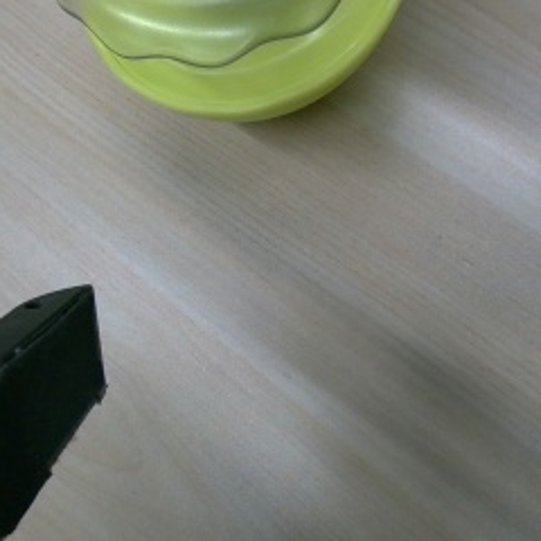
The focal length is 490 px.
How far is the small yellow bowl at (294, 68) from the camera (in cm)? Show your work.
Physical span ≈ 6.0 cm
Edge pixels: (124, 82), (370, 51)
Apparent span = √((370 - 124)² + (82 - 51)²) = 248 px
Depth = focal length · physical span / apparent span = 490 · 6.0 / 248 = 11.9 cm
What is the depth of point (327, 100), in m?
0.15
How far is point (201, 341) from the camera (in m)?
0.15
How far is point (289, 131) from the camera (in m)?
0.16
